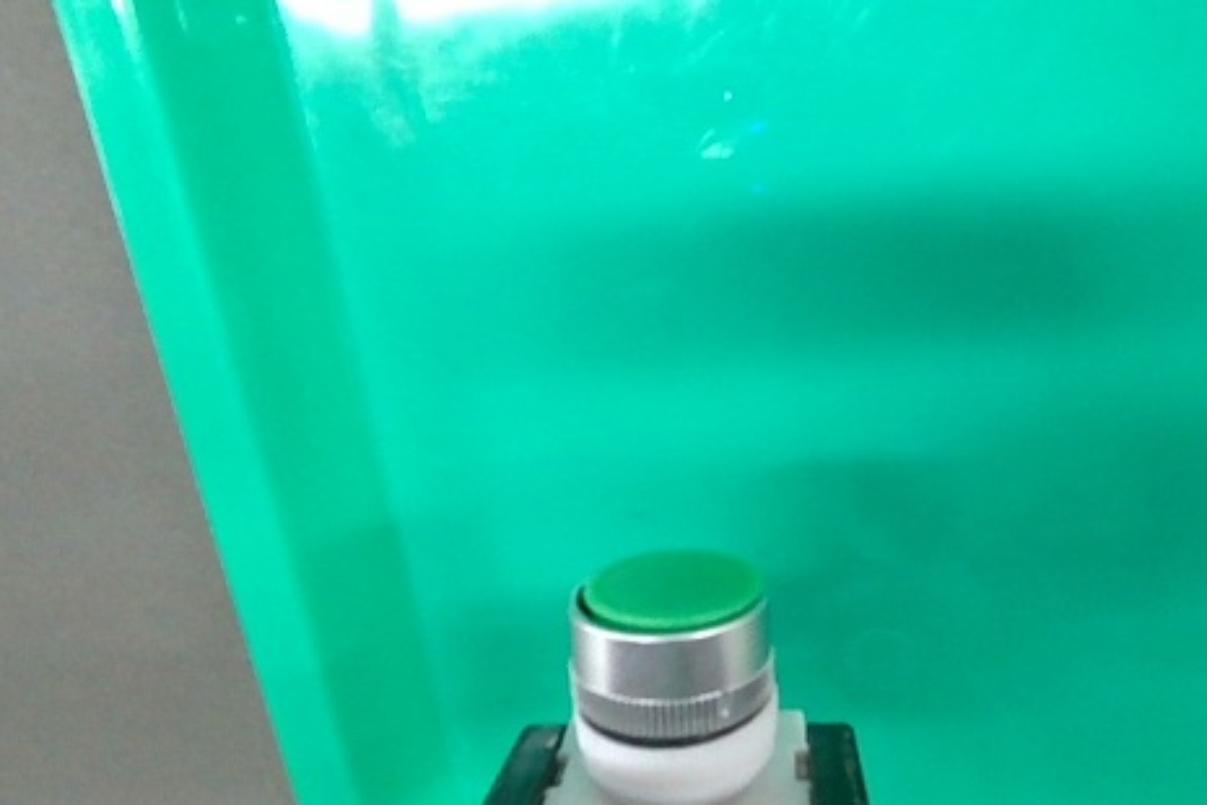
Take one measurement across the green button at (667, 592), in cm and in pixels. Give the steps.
Physical size ≈ 2.5 cm
Endpoints: (582, 592), (761, 592)
Size in the image = 761 - 582 = 179 px
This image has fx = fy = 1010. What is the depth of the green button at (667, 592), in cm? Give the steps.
Distance = focal length · physical size / size in the image = 1010 · 2.5 / 179 = 14.1 cm
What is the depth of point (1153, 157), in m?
0.200
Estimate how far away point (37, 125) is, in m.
0.203
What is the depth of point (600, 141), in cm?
20.1
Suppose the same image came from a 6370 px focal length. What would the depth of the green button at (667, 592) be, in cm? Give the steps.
Distance = focal length · physical size / size in the image = 6370 · 2.5 / 179 = 89.0 cm
